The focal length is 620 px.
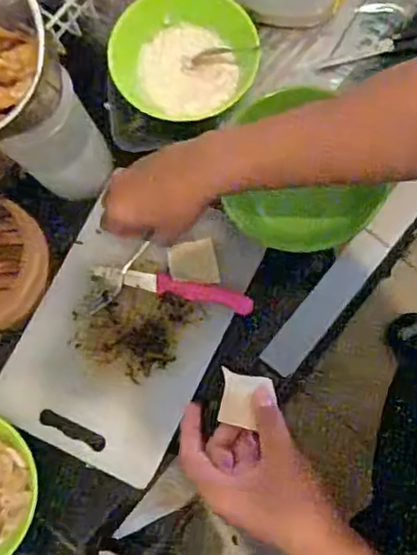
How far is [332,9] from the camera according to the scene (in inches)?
28.33

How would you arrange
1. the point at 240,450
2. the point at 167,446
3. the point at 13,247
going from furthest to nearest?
the point at 13,247
the point at 167,446
the point at 240,450

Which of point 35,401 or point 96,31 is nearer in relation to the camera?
point 35,401

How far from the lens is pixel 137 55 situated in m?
0.706

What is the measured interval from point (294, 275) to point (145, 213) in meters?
0.152

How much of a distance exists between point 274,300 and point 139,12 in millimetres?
343

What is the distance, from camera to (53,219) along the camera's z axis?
70.1 cm

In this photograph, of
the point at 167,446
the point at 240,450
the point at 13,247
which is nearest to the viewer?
the point at 240,450

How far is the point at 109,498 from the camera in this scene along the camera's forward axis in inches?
24.57

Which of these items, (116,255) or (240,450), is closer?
(240,450)

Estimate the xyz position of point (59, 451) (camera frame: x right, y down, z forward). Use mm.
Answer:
(-147, 178, 641)

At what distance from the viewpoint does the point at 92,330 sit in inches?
25.99

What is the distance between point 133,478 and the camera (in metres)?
0.617

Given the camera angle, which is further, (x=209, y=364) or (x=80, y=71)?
(x=80, y=71)

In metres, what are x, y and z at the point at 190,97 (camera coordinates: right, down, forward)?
(-0.015, -0.193, 0.688)

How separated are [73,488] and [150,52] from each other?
1.542 feet

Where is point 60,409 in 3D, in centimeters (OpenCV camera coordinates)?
(-14.7, 13.6, 64.6)

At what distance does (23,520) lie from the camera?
59.3 cm

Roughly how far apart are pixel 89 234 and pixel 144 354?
14.8cm

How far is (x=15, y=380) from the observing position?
2.161ft

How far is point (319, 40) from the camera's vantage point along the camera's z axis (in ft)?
2.330

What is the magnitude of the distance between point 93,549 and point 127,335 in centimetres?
21.2

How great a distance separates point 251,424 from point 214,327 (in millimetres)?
155
